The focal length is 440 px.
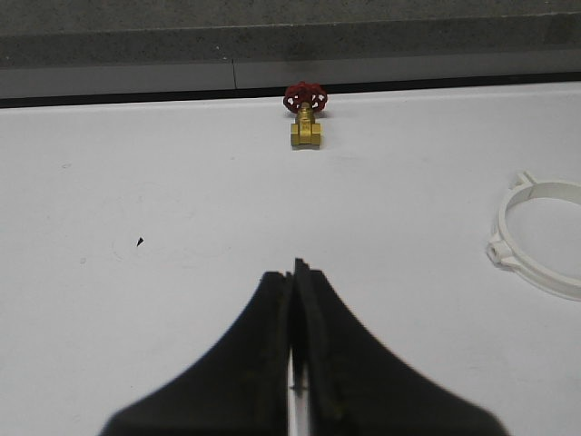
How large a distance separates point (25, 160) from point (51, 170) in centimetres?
3.9

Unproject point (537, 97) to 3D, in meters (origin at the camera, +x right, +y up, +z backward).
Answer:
(0.304, 0.123, -0.553)

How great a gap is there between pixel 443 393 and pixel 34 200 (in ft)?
1.602

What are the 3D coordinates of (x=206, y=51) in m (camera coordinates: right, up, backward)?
(-0.099, 0.172, -0.524)

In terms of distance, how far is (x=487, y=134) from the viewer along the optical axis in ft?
1.670

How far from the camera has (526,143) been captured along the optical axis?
0.496m

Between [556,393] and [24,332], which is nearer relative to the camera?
[556,393]

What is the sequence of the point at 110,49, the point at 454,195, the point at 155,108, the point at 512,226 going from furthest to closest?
the point at 155,108 → the point at 110,49 → the point at 454,195 → the point at 512,226

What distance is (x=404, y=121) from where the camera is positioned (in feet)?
1.746

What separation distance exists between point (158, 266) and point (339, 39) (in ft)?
1.059

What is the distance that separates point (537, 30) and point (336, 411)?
0.574 meters

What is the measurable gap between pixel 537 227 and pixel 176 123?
1.332 feet

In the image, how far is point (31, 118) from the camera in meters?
0.556

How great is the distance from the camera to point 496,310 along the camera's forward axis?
0.361 meters

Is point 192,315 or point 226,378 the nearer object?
point 226,378

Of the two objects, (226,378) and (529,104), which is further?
(529,104)

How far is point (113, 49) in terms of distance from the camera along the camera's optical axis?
1.698 ft

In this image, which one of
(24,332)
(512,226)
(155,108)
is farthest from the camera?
(155,108)

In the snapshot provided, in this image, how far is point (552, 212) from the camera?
43.1cm

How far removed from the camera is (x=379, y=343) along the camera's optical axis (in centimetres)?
8.3

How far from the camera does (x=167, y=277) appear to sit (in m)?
0.392

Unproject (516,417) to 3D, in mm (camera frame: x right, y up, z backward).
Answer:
(154, -149, -305)

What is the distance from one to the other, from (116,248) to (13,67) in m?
0.288
